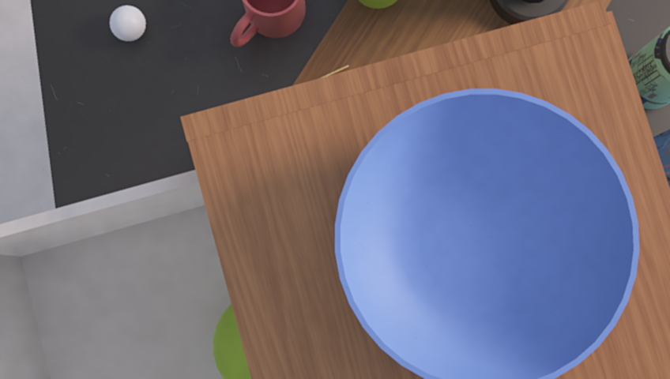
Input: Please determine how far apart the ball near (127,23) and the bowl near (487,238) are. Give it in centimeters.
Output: ~63 centimetres
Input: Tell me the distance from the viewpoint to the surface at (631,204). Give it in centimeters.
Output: Depth: 48 centimetres.
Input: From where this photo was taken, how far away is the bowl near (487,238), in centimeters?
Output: Around 52 centimetres.
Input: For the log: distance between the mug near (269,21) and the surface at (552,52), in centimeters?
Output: Roughly 51 centimetres.
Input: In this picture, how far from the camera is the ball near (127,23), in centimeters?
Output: Its depth is about 102 centimetres.
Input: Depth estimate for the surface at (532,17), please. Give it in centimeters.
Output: That's 102 centimetres.
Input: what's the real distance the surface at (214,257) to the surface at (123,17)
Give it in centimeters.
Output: Best guess: 44 centimetres.
